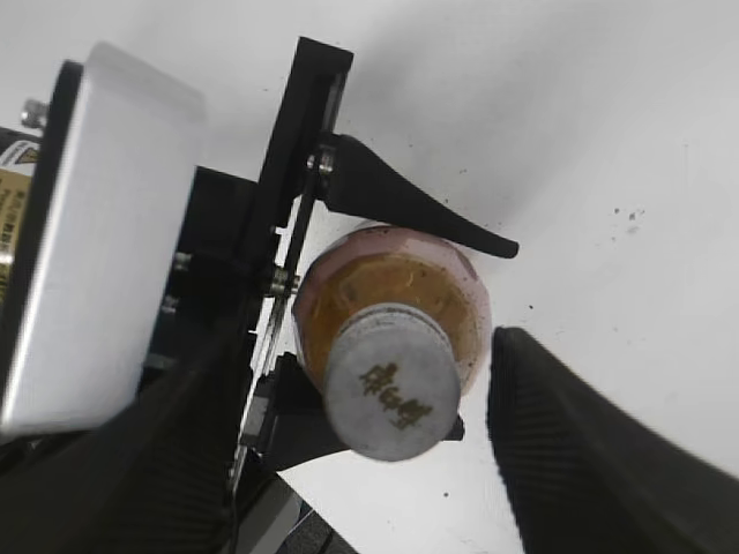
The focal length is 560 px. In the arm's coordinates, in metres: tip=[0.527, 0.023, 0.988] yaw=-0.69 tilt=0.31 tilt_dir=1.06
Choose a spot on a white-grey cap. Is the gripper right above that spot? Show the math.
White-grey cap: pixel (390, 386)
Spot straight below the gripper: (367, 368)
Gap right in the picture ≈ 0.005 m
Gap up in the picture ≈ -0.005 m
Picture right, in the arm's axes = (cos(yaw), sin(yaw)) = (cos(-0.69), sin(-0.69)) = (0.771, -0.637)
Picture up, in the arm's axes = (-sin(yaw), cos(yaw)) = (0.637, 0.771)
Move = gap right · picture right + gap up · picture up = 0.005 · (0.771, -0.637) + (-0.005) · (0.637, 0.771) = (0.001, -0.007) m
New position = tip + move = (0.527, 0.023) + (0.001, -0.007) = (0.528, 0.016) m
Length of the move = √(0.001² + (-0.007)²) = 0.007 m
Lined up (within 0.02 m)? 0.007 < 0.02, so yes
